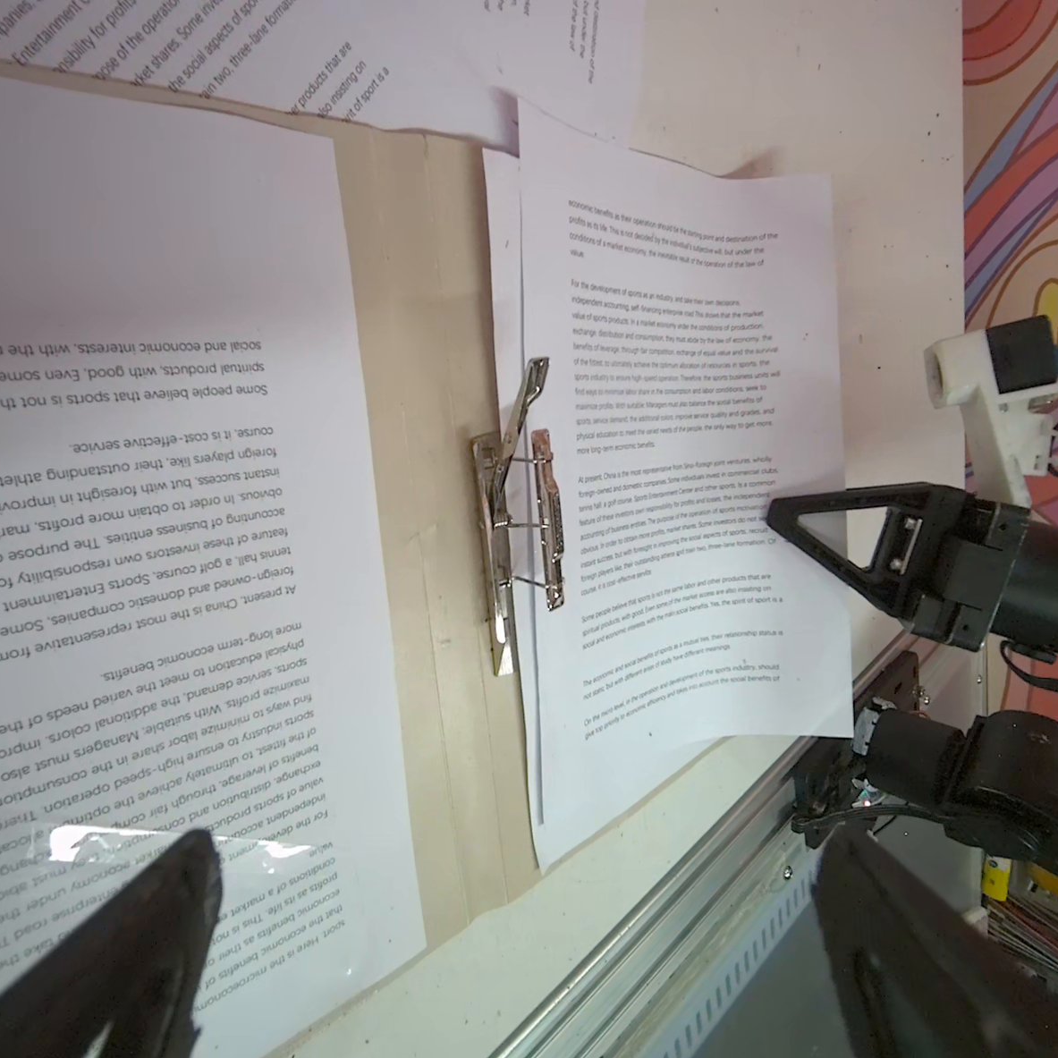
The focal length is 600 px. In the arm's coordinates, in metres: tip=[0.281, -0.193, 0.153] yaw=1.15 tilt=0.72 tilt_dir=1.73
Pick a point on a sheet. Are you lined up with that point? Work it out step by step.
Sheet: pixel (22, 620)
Spot straight below the gripper: (260, 657)
Error right in the image ≈ -0.062 m
Error up in the image ≈ 0.021 m
Image right, in the arm's axes = (cos(yaw), sin(yaw)) = (cos(1.15), sin(1.15)) = (0.408, 0.913)
Image up, in the arm's axes = (-sin(yaw), cos(yaw)) = (-0.913, 0.408)
Move = error right × image right + error up × image up = -0.062 × (0.408, 0.913) + 0.021 × (-0.913, 0.408) = (-0.044, -0.048) m
New position = tip + move = (0.281, -0.193) + (-0.044, -0.048) = (0.237, -0.241) m
Length of the move = √((-0.044)² + (-0.048)²) = 0.065 m
Lined up (within 0.02 m)? 0.065 ≥ 0.02, so no
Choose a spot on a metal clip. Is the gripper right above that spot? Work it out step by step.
Metal clip: pixel (494, 449)
Spot straight below the gripper: (260, 657)
Error right in the image ≈ 0.096 m
Error up in the image ≈ 0.067 m
Image right, in the arm's axes = (cos(yaw), sin(yaw)) = (cos(1.15), sin(1.15)) = (0.408, 0.913)
Image up, in the arm's axes = (-sin(yaw), cos(yaw)) = (-0.913, 0.408)
Move = error right × image right + error up × image up = 0.096 × (0.408, 0.913) + 0.067 × (-0.913, 0.408) = (-0.022, 0.115) m
New position = tip + move = (0.281, -0.193) + (-0.022, 0.115) = (0.259, -0.078) m
Length of the move = √((-0.022)² + 0.115²) = 0.117 m
Lined up (within 0.02 m)? 0.117 ≥ 0.02, so no
